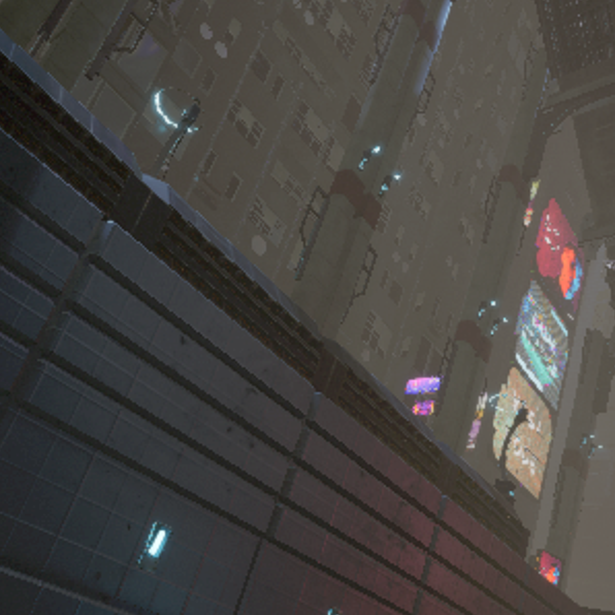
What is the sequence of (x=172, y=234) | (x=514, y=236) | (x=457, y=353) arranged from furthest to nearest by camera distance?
(x=514, y=236), (x=457, y=353), (x=172, y=234)

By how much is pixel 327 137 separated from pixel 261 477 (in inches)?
940

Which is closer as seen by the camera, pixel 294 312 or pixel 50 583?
pixel 50 583

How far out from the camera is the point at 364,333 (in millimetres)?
35110

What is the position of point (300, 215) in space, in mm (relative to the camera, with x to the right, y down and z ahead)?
(-374, -3916, 31916)

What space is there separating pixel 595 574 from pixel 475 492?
50325mm

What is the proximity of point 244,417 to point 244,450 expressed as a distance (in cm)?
68

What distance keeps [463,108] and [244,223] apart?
22.5m

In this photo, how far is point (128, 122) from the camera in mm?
24512

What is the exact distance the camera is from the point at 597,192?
120ft

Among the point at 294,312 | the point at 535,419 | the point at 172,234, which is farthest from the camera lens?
the point at 535,419

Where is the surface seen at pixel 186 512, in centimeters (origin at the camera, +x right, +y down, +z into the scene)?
(-233, 397, 1215)

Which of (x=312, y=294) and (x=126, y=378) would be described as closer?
(x=126, y=378)

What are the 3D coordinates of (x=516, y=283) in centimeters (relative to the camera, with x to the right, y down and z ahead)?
(1437, -122, 4703)

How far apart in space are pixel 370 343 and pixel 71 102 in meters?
24.5

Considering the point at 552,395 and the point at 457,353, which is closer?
the point at 457,353

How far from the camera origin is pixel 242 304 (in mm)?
14517

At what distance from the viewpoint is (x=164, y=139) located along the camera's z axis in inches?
1084

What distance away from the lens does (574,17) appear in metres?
32.0

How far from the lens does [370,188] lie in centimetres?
2519

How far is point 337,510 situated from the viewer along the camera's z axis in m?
14.9

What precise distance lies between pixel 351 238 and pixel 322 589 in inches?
514

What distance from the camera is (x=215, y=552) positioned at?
1248 centimetres
